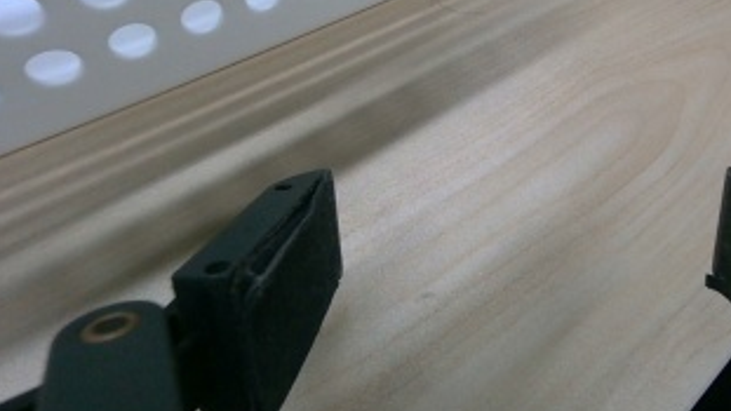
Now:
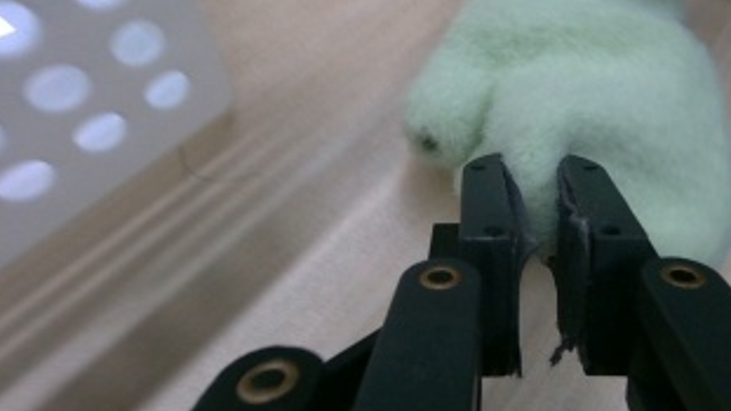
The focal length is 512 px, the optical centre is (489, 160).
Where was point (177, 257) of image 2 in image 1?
[428, 51]
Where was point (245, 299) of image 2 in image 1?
[476, 88]
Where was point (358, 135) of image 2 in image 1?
[554, 6]
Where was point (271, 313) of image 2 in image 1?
[494, 101]
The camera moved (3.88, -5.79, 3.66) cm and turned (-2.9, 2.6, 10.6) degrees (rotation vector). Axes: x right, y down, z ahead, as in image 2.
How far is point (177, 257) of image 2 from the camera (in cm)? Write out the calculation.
In image 1: (428, 51)
Lens distortion: small
Without the rotation = (428, 51) rotated by (2.9, -2.6, -10.6) degrees = (382, 38)
Shift in y = 38 − 257 = -219 px
Pixels from centre = 38 − 160 = -122 px
Depth = (focal length × move down − pixels from centre × move ahead) ÷ shift = (512 × (-5.79) − (-122) × 3.66) ÷ (-219) = (-2964.48 − (-446.52)) ÷ (-219) = -2517.96 ÷ (-219) = 11.5 cm
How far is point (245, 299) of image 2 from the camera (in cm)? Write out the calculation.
In image 1: (476, 88)
Lens distortion: small
Without the rotation = (476, 88) rotated by (2.9, -2.6, -10.6) degrees = (437, 67)
Shift in y = 67 − 299 = -232 px
Pixels from centre = 67 − 160 = -93 px
Depth = (focal length × move down − pixels from centre × move ahead) ÷ shift = (512 × (-5.79) − (-93) × 3.66) ÷ (-232) = (-2964.48 − (-340.38)) ÷ (-232) = -2624.1 ÷ (-232) = 11.3 cm
